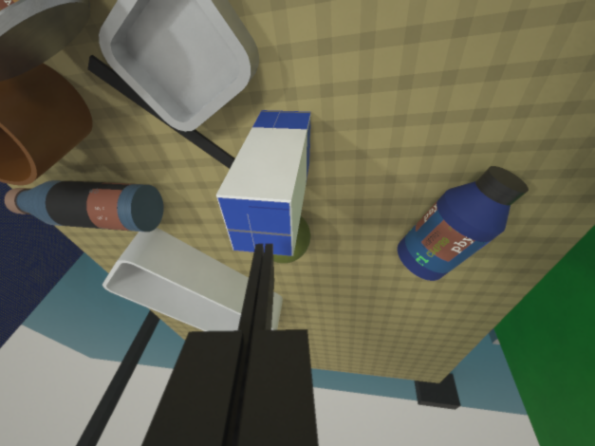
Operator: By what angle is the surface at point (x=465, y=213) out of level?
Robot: Roughly 55 deg
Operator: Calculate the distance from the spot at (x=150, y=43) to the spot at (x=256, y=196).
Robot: Roughly 144 millimeters
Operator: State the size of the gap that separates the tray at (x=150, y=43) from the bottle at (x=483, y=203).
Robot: Roughly 178 millimeters
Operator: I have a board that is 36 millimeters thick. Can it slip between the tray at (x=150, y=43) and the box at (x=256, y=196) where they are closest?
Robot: Nope
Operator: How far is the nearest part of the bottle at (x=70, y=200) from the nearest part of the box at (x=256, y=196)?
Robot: Roughly 133 millimeters
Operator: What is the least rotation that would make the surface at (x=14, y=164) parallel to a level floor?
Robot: Roughly 87 deg
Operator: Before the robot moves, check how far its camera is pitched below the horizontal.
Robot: Roughly 44 deg
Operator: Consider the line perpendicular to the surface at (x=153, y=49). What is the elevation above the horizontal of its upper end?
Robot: Roughly 90 deg
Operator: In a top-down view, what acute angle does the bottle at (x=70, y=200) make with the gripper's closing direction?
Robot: Roughly 3 deg
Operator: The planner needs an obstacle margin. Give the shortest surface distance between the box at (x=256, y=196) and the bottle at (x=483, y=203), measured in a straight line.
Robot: Roughly 115 millimeters
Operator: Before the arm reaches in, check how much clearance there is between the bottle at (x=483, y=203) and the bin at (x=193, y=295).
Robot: Roughly 220 millimeters
